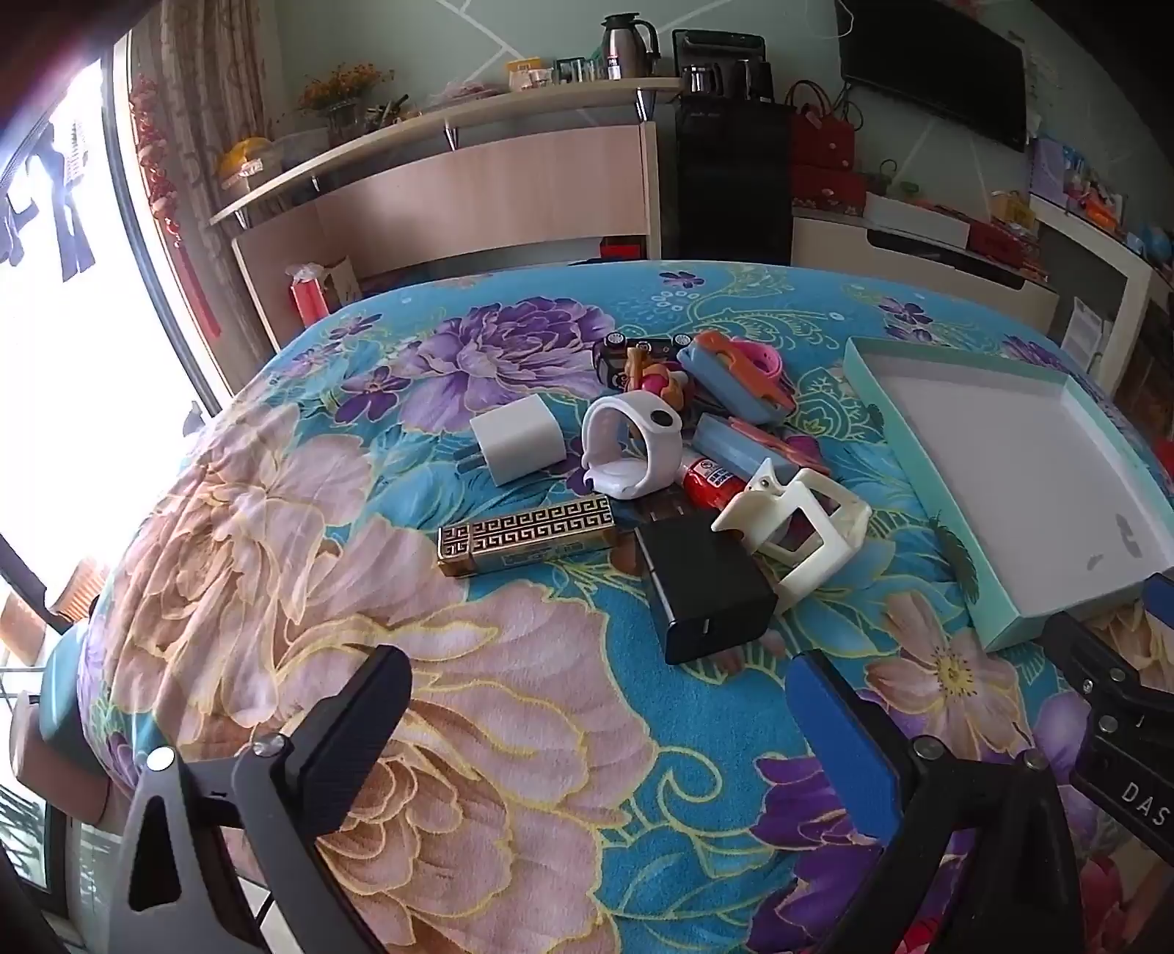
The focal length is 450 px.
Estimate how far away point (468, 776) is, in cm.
13.8
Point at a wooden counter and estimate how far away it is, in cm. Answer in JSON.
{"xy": [478, 191], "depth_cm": 116.4}
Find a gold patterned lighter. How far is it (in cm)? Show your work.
Location: (525, 533)
Opposite edges: (437, 554), (613, 518)
Size in pixels = √((613 − 437)² + (554 − 518)²) = 180 px
Physical size ≈ 8.0 cm
Distance = focal length × physical size / size in pixels = 450 × 8.0 / 180 = 20.0 cm
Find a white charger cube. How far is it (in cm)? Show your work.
Location: (517, 438)
Opposite edges: (482, 454), (557, 422)
Size in pixels = √((557 − 482)² + (454 − 422)²) = 82 px
Physical size ≈ 4.2 cm
Distance = focal length × physical size / size in pixels = 450 × 4.2 / 82 = 23.0 cm
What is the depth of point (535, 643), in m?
0.17
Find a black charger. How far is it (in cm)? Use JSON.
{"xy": [704, 591], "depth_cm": 15.2}
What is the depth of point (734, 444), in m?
0.20
